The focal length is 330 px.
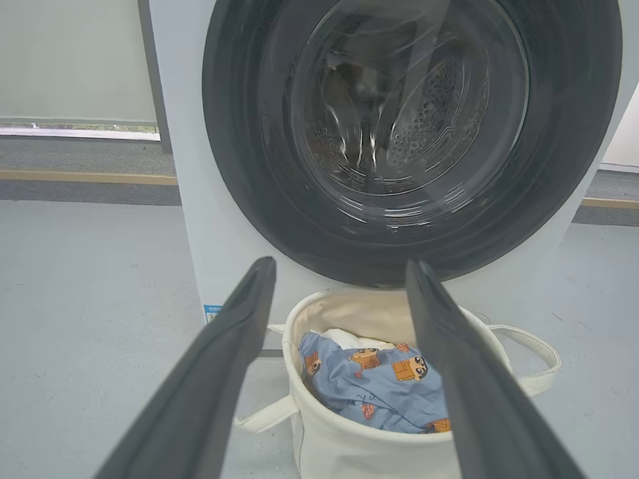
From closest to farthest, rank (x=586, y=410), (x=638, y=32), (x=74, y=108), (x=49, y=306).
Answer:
(x=638, y=32) → (x=586, y=410) → (x=49, y=306) → (x=74, y=108)

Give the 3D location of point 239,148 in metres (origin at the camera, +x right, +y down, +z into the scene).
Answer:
(-0.096, -0.109, 0.401)

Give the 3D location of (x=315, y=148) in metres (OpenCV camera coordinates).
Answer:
(-0.007, -0.126, 0.458)

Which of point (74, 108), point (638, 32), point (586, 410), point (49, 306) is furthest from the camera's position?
point (74, 108)

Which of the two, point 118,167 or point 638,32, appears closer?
point 638,32

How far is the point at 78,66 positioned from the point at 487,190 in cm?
125.9

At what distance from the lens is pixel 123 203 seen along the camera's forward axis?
1219 millimetres

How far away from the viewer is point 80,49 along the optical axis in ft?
3.36

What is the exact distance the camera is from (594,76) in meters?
0.33

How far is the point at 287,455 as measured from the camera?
507 mm

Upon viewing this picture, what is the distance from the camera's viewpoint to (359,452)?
13.84 inches

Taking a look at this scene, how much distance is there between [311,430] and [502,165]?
407mm

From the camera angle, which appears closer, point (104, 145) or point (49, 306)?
point (49, 306)

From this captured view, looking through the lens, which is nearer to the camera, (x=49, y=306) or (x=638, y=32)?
(x=638, y=32)

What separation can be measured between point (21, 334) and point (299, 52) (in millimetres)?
773

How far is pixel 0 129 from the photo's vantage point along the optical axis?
1125mm

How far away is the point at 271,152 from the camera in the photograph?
1.391 ft

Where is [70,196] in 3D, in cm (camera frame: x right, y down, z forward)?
(-88.0, -15.3, 121.9)

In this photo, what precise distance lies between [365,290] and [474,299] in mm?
205

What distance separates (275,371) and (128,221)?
0.75m

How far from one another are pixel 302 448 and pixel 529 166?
45.8 cm

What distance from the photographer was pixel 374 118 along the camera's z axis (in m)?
0.45

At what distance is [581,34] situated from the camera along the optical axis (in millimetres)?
312
